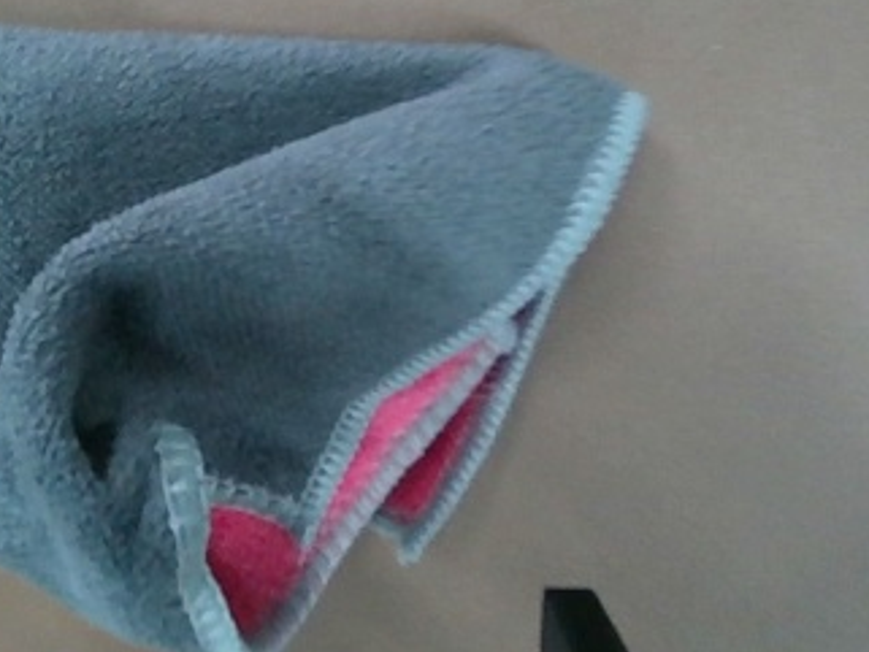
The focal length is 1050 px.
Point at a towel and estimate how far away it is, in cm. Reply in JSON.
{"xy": [171, 309], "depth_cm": 17.2}
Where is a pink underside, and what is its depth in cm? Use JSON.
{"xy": [255, 553], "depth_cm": 20.1}
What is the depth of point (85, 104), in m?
0.201
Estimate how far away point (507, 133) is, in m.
0.175
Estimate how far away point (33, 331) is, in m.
0.155
